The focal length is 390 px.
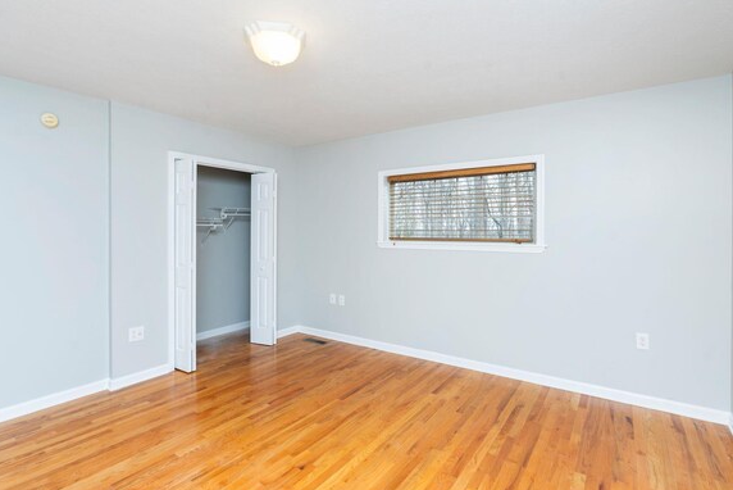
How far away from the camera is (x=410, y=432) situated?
2571 millimetres

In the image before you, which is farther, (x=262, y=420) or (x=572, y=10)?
(x=262, y=420)

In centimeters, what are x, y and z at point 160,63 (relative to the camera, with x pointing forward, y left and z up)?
(247, 130, 114)

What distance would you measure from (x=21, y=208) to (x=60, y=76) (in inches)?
37.9

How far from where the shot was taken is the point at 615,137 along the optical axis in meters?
3.00

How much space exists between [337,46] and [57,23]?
144 centimetres

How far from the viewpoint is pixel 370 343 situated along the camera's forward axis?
440cm

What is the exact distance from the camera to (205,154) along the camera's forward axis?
3912mm

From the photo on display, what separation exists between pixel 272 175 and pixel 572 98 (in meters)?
3.05

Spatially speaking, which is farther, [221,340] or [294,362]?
[221,340]

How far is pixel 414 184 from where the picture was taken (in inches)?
164

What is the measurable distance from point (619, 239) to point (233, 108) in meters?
3.29

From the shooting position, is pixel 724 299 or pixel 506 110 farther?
pixel 506 110

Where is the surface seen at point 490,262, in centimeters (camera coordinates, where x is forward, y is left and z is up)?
(360, -113, -16)

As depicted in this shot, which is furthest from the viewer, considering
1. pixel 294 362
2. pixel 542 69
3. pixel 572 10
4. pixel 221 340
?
pixel 221 340

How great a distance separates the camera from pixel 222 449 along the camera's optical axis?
2.35 metres

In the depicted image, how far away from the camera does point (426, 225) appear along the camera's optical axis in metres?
4.09

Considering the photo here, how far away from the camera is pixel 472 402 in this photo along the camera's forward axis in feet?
9.94

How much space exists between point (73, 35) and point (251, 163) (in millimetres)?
2291

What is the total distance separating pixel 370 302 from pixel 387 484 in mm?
2433

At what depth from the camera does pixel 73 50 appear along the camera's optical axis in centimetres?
230

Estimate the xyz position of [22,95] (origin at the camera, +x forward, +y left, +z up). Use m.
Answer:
(2.75, 2.42, 1.05)

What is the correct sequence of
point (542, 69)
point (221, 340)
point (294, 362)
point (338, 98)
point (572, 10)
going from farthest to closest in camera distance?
point (221, 340)
point (294, 362)
point (338, 98)
point (542, 69)
point (572, 10)
